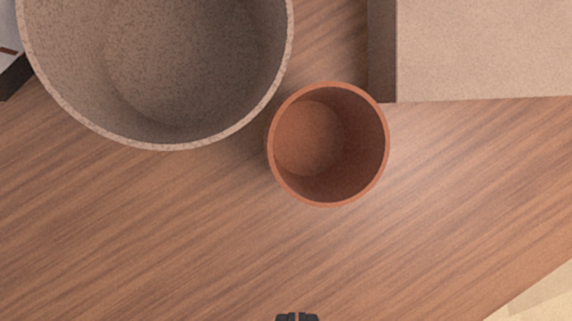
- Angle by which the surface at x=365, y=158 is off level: 85 degrees
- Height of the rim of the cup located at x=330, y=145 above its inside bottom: 2.3 inches
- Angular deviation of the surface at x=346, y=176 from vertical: 7 degrees
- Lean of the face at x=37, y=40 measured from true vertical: 0 degrees
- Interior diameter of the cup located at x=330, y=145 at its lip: 2.8 inches
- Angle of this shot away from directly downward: 13 degrees
